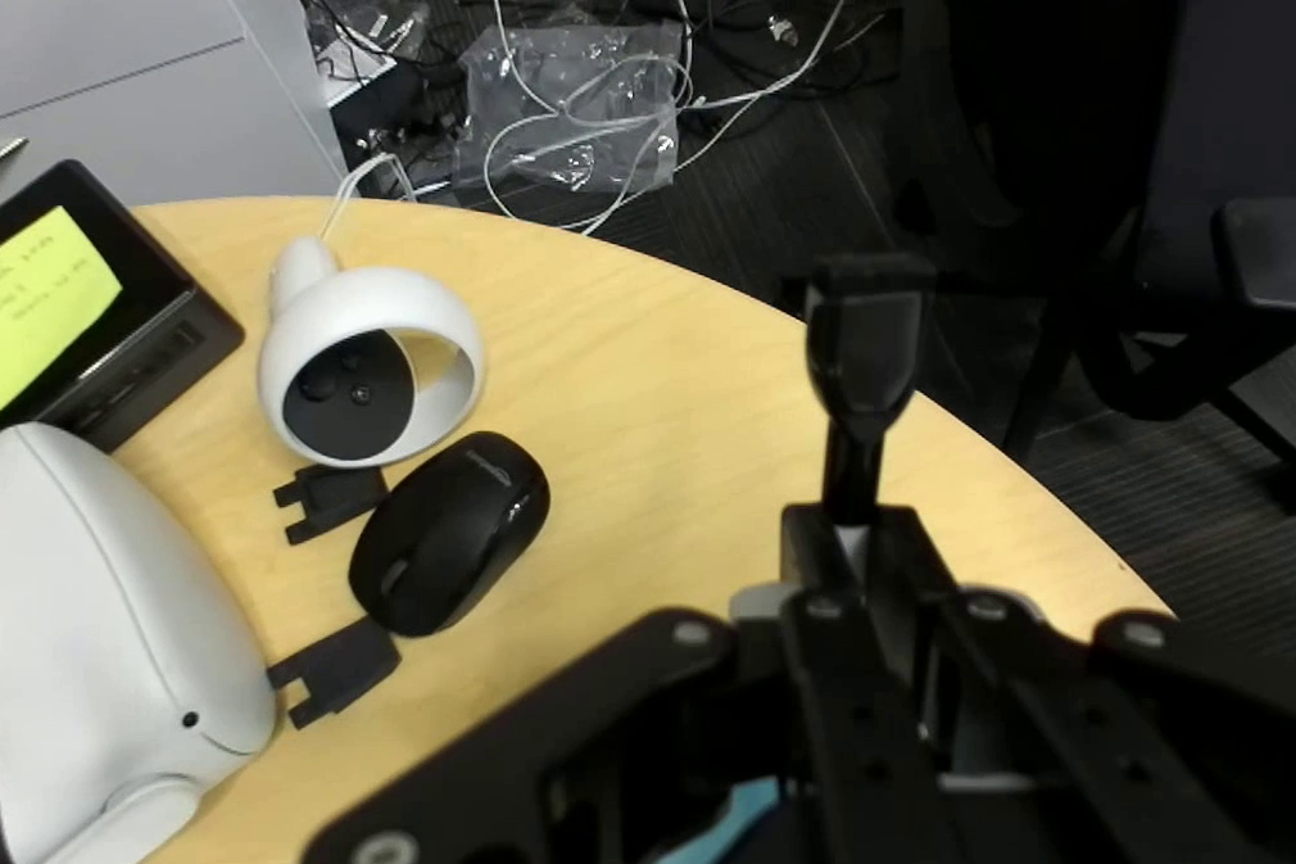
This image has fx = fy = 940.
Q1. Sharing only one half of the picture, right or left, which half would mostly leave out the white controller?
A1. right

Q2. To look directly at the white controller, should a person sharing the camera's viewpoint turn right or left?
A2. left

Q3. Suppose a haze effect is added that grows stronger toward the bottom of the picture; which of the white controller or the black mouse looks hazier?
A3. the black mouse

